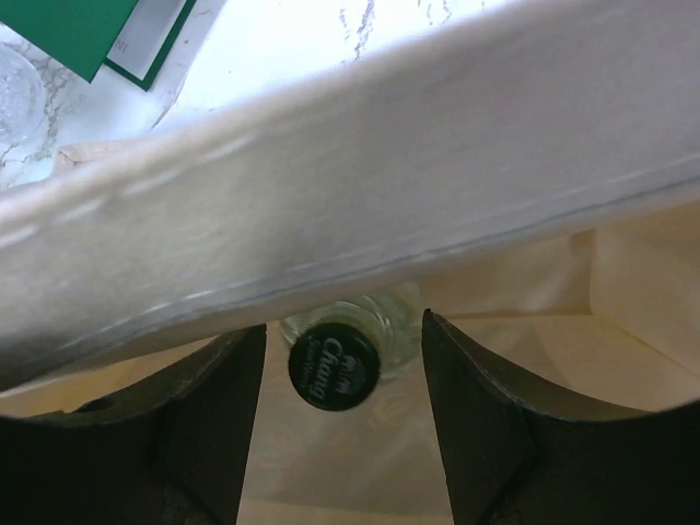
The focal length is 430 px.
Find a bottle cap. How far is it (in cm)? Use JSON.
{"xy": [334, 360], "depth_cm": 12.1}
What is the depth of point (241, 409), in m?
0.11
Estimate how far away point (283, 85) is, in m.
0.28
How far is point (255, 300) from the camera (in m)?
0.11
